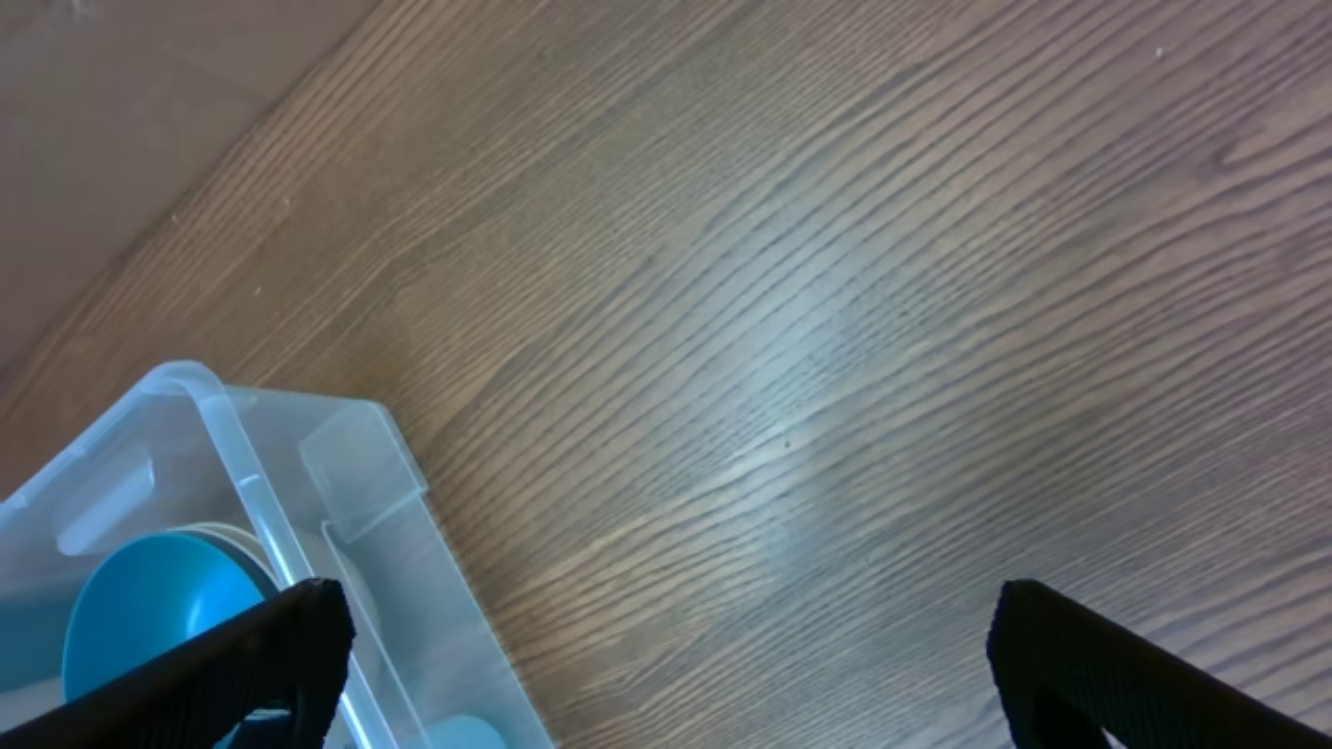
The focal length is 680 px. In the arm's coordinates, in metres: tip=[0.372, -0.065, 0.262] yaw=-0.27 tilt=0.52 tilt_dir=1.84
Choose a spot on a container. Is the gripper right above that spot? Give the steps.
Container: at (344, 487)
Spot straight below the gripper: (807, 445)
Gap right in the image: about -0.298 m
Gap up in the image: about -0.038 m
Image right, in the arm's axes = (cos(yaw), sin(yaw)) = (cos(-0.27), sin(-0.27)) = (0.964, -0.267)
Image up, in the arm's axes = (-sin(yaw), cos(yaw)) = (0.267, 0.964)
Move = gap right * image right + gap up * image up = -0.298 * (0.964, -0.267) + (-0.038) * (0.267, 0.964) = (-0.297, 0.043) m
New position = tip + move = (0.372, -0.065) + (-0.297, 0.043) = (0.075, -0.022) m
Length of the move = sqrt((-0.297)^2 + 0.043^2) = 0.300 m
Lined up (within 0.02 m)? 0.300 >= 0.02, so no
